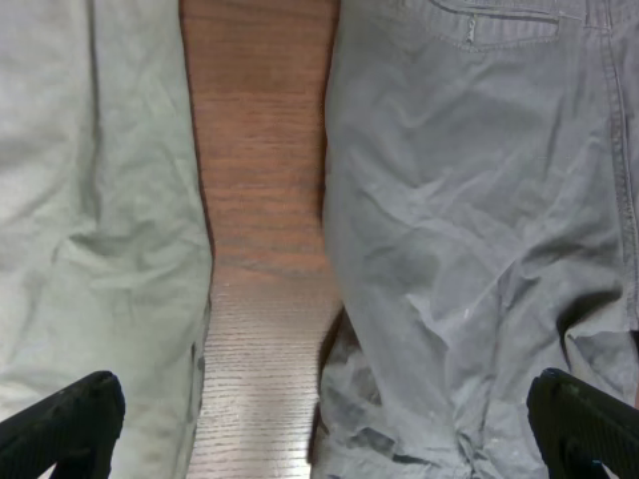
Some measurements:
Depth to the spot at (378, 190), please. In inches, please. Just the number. 13.0
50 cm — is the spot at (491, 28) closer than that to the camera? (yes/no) Yes
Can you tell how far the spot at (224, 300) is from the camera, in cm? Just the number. 32.9
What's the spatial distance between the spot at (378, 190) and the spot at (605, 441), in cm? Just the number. 26.9
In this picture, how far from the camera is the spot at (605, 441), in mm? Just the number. 70
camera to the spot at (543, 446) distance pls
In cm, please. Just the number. 9.0
